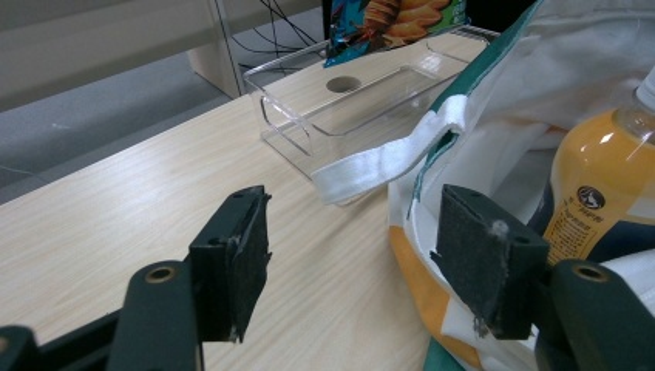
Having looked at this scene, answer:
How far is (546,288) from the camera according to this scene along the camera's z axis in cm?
6.8

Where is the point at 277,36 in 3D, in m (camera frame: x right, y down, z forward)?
(-0.304, -0.905, 2.026)

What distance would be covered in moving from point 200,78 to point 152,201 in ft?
6.116

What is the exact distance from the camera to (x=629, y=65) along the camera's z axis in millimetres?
267

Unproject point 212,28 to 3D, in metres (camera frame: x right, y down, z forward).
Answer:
(-0.511, -0.697, 1.481)

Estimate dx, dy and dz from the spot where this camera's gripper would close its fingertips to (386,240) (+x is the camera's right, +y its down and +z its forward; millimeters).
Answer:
(40, 38, 166)

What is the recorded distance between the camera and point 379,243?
0.277 metres

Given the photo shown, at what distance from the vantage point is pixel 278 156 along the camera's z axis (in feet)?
1.204

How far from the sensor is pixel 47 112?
5.878ft

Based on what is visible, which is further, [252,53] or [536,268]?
[252,53]

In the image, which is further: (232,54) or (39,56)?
(232,54)

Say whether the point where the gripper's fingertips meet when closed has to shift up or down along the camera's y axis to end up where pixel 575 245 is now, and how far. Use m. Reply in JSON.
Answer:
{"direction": "down", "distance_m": 0.021}

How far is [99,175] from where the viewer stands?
0.363 m

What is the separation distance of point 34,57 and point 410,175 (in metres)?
1.465

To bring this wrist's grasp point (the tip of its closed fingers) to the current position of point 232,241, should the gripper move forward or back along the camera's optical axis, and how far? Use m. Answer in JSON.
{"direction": "back", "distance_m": 0.042}

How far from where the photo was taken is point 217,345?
22.7 centimetres

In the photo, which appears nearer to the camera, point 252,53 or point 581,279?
point 581,279

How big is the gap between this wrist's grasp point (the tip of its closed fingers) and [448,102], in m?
0.084

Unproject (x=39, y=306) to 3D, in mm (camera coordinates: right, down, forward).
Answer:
(-220, 93, 254)

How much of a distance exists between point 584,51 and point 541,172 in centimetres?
10.4

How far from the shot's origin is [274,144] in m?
0.380

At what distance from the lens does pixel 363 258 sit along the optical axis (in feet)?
0.878

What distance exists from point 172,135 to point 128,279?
0.662 feet

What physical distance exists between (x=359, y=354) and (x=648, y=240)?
6.39 inches

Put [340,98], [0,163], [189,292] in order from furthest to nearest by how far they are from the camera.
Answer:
[0,163] → [340,98] → [189,292]

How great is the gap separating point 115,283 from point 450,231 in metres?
0.272

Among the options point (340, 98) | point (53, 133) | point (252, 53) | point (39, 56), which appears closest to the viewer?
point (340, 98)
